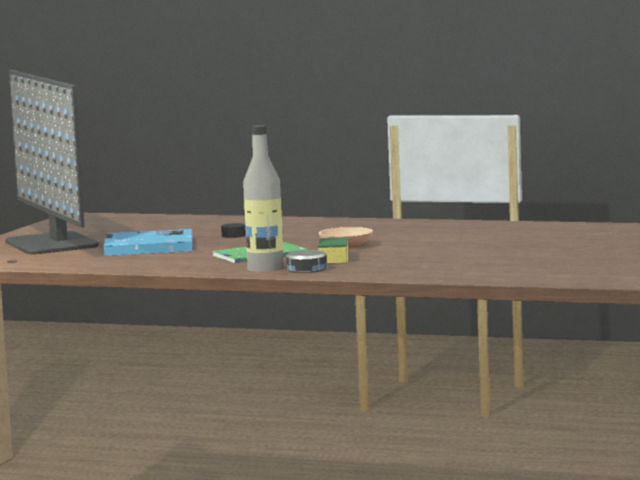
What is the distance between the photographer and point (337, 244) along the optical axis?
4692mm

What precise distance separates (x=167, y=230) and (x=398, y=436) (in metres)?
1.58

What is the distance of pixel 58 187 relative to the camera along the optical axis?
4.98 metres

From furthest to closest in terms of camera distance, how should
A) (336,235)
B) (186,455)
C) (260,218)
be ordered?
(186,455)
(336,235)
(260,218)

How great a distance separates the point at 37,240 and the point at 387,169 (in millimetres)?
2778

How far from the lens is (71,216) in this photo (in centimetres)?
491.5

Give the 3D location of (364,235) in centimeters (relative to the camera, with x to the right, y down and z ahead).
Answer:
(9.7, -1.0, 486.3)

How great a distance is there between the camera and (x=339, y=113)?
775.1cm

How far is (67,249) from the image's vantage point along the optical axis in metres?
5.00

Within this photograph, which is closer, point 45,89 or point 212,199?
point 45,89

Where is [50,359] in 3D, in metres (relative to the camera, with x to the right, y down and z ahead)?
(-0.924, 0.410, 7.648)

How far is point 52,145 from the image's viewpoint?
499.3cm

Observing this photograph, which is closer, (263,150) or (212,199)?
(263,150)

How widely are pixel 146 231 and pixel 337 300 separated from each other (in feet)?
9.32

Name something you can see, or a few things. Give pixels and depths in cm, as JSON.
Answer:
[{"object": "bottle", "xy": [263, 209], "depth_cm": 461.8}, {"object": "bowl", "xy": [349, 232], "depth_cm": 495.7}]

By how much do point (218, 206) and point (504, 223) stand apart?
2.96m

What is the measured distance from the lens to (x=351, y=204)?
779.3 centimetres

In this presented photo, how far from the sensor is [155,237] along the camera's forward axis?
4.99 m
